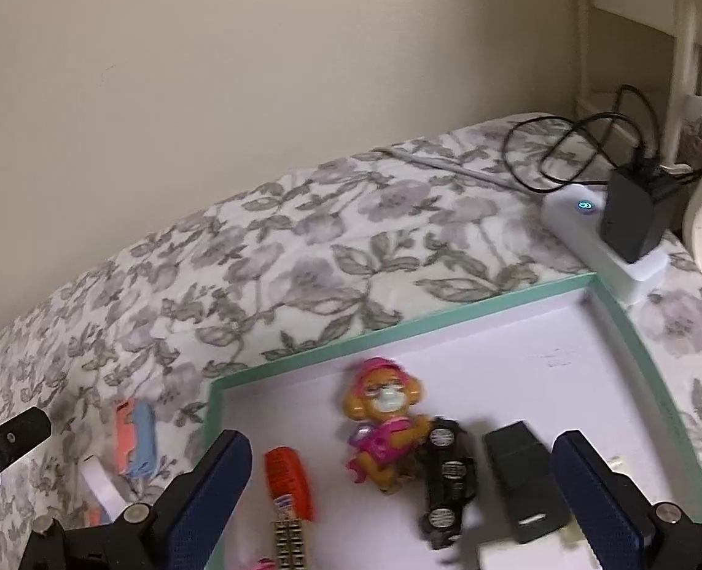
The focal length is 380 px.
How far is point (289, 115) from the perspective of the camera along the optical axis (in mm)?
455

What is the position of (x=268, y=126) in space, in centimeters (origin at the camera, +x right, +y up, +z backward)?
(-11.3, 21.1, -46.1)

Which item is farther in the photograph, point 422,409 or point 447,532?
point 422,409

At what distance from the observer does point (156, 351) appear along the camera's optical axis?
0.343 meters

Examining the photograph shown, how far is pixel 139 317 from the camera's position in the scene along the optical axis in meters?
0.399

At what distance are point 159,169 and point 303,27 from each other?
0.892 ft

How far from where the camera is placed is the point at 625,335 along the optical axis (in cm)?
19.5

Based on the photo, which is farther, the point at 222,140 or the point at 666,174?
the point at 222,140

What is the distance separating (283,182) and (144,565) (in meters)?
0.468

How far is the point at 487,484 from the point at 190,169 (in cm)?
51.2

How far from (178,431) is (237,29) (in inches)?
17.52

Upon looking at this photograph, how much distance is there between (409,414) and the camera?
0.228m

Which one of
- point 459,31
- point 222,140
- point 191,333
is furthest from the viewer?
point 222,140

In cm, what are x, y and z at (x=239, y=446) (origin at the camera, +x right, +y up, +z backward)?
(-3.3, -4.5, -9.7)

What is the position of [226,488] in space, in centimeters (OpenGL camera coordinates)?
(-3.5, -5.3, -8.6)

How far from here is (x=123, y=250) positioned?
1.742 ft

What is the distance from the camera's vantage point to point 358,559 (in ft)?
0.578

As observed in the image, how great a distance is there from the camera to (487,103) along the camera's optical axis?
18.15 inches

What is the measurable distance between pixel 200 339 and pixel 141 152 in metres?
0.317

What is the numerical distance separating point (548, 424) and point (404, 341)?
0.360 feet

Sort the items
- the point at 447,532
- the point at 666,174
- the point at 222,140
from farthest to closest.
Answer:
the point at 222,140 → the point at 666,174 → the point at 447,532

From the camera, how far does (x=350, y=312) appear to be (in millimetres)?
297

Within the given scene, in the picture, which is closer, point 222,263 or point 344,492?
point 344,492
